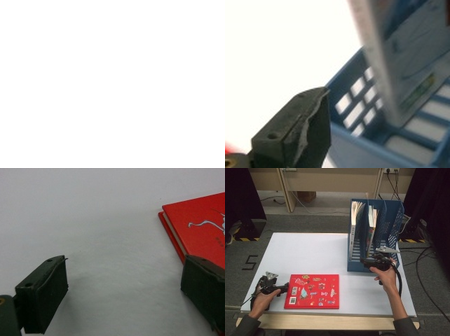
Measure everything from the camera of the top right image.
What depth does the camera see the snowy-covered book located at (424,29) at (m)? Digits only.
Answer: 0.202
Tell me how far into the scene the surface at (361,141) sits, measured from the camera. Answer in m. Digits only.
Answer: 0.140
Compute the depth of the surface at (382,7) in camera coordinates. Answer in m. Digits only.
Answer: 0.164
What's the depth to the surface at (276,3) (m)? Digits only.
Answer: 0.497
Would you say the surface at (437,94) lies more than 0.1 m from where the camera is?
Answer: Yes
